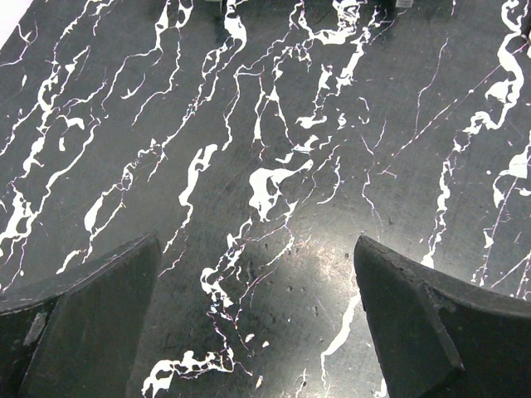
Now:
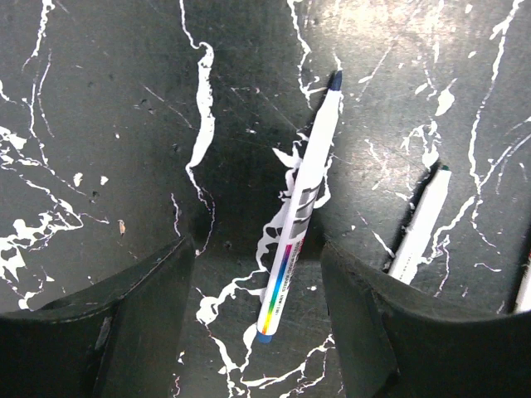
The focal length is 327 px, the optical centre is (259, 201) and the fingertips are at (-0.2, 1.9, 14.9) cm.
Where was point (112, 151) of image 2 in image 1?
[281, 328]
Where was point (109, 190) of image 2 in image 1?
[265, 352]
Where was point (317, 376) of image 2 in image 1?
out of view
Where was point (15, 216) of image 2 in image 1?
[190, 347]
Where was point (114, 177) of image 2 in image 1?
[273, 345]
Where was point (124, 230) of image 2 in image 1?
[259, 385]
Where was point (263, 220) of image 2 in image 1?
out of view
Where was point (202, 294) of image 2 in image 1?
out of view
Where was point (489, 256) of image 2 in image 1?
out of view
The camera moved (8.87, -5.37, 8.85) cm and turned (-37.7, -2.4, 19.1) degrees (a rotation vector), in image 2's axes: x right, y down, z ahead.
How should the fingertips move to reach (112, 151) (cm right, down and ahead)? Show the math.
Match in image 1: (281, 328)
Lens distortion: small
With the camera's turn undone = (281, 328) rotated by (37.7, 2.4, -19.1) degrees = (298, 92)
Parallax in x = 298 - 112 = 186 px
Pixels from centre = 298 - 259 = 39 px
Depth = (focal length * move right - pixels from centre * move ahead) / parallax = (327 * 8.87 - 39 * 8.85) / 186 = (2900.49 - 345.15) / 186 = 2555.34 / 186 = 13.7 cm
Right of the camera = (x - centre x) * depth / focal length = (112 - 259) * 13.7 / 327 = -6.2 cm
Down from the camera = (y - centre y) * depth / focal length = (151 - 201) * 13.7 / 327 = -2.1 cm
Offset = (right, down, depth) - fingertips = (-6.2, -2.1, 13.7) - (-0.2, 1.9, 14.9) = (-6.0, -4.0, -1.2) cm
Would closing now pinch that exact spot? no
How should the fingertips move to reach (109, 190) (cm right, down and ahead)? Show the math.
Match in image 1: (265, 352)
Lens distortion: small
With the camera's turn undone = (265, 352) rotated by (37.7, 2.4, -19.1) degrees = (289, 118)
Parallax in x = 289 - 109 = 180 px
Pixels from centre = 289 - 259 = 30 px
Depth = (focal length * move right - pixels from centre * move ahead) / parallax = (327 * 8.87 - 30 * 8.85) / 180 = (2900.49 - 265.5) / 180 = 2634.99 / 180 = 14.6 cm
Right of the camera = (x - centre x) * depth / focal length = (109 - 259) * 14.6 / 327 = -6.7 cm
Down from the camera = (y - centre y) * depth / focal length = (190 - 201) * 14.6 / 327 = -0.5 cm
Offset = (right, down, depth) - fingertips = (-6.7, -0.5, 14.6) - (-0.2, 1.9, 14.9) = (-6.5, -2.4, -0.3) cm
Would closing now pinch that exact spot? no
